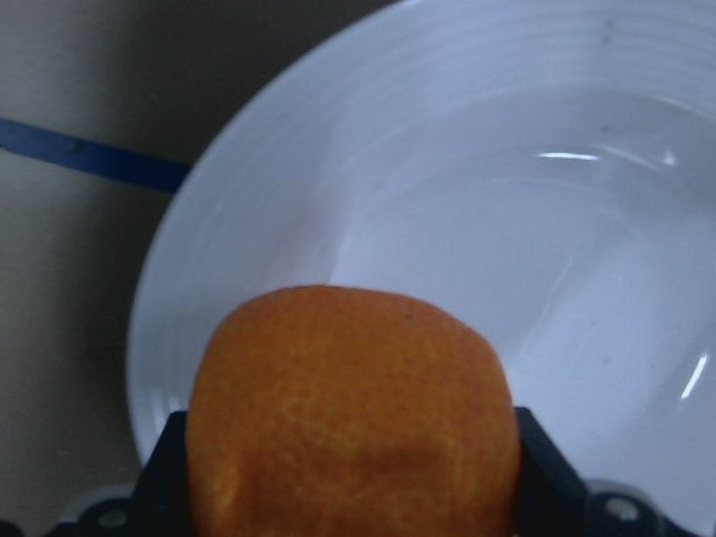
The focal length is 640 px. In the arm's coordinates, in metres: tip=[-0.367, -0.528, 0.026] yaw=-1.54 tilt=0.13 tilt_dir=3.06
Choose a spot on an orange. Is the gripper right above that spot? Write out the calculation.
Orange: pixel (353, 409)
Going straight down, the gripper lands at: (335, 351)
Gap right in the picture ≈ 0.000 m
Gap up in the picture ≈ 0.029 m (measured in the arm's xy plane; from this camera angle, the point appears below the landing spot)
Picture right, in the arm's axes = (cos(yaw), sin(yaw)) = (cos(-1.54), sin(-1.54)) = (0.031, -1.000)
Picture up, in the arm's axes = (-sin(yaw), cos(yaw)) = (1.000, 0.031)
Move = gap right * picture right + gap up * picture up = 0.000 * (0.031, -1.000) + 0.029 * (1.000, 0.031) = (0.029, 0.001) m
Goal = tip + move = (-0.367, -0.528) + (0.029, 0.001) = (-0.338, -0.527) m
Length of the move = sqrt(0.029^2 + 0.001^2) = 0.029 m
Lined up (within 0.02 m)? 0.029 >= 0.02, so no
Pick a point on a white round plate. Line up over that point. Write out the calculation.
White round plate: pixel (503, 150)
Going straight down, the gripper lands at: (335, 351)
Gap right in the picture ≈ 0.046 m
Gap up in the picture ≈ 0.067 m
Picture right, in the arm's axes = (cos(yaw), sin(yaw)) = (cos(-1.54), sin(-1.54)) = (0.031, -1.000)
Picture up, in the arm's axes = (-sin(yaw), cos(yaw)) = (1.000, 0.031)
Move = gap right * picture right + gap up * picture up = 0.046 * (0.031, -1.000) + 0.067 * (1.000, 0.031) = (0.068, -0.044) m
Goal = tip + move = (-0.367, -0.528) + (0.068, -0.044) = (-0.299, -0.572) m
Length of the move = sqrt(0.068^2 + (-0.044)^2) = 0.081 m
Lined up before the move (within 0.02 m)? 0.081 >= 0.02, so no
